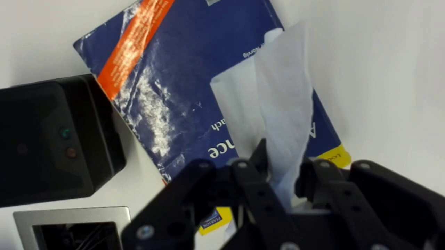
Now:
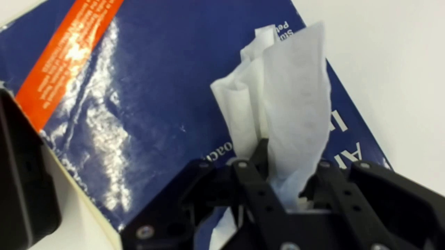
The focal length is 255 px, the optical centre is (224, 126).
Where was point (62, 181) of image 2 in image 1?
[120, 132]
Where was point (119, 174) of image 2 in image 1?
[159, 130]
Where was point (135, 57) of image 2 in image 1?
[170, 57]
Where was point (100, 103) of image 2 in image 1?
[148, 85]
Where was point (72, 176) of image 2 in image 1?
[131, 129]
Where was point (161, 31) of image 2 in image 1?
[188, 40]
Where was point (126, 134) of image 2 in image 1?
[164, 106]
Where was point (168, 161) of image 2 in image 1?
[189, 124]
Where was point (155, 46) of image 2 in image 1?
[184, 50]
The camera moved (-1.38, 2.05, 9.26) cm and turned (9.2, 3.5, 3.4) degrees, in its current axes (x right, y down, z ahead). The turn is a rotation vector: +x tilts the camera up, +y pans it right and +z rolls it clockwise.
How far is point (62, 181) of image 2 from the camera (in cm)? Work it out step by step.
In image 1: (120, 132)
Lens distortion: small
Without the rotation = (120, 132) rotated by (-9.2, -3.5, -3.4) degrees = (101, 181)
Parallax in x = 101 - 62 = 39 px
Pixels from centre = 101 - 224 = -123 px
Depth = (focal length * move right - pixels from centre * move ahead) / parallax = (255 * (-1.38) - (-123) * 9.26) / 39 = (-351.9 - (-1138.98)) / 39 = 787.08 / 39 = 20.2 cm
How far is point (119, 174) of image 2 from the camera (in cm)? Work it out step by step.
In image 1: (159, 130)
Lens distortion: small
Without the rotation = (159, 130) rotated by (-9.2, -3.5, -3.4) degrees = (142, 176)
Parallax in x = 142 - 119 = 23 px
Pixels from centre = 142 - 224 = -82 px
Depth = (focal length * move right - pixels from centre * move ahead) / parallax = (255 * (-1.38) - (-82) * 9.26) / 23 = (-351.9 - (-759.32)) / 23 = 407.42 / 23 = 17.7 cm
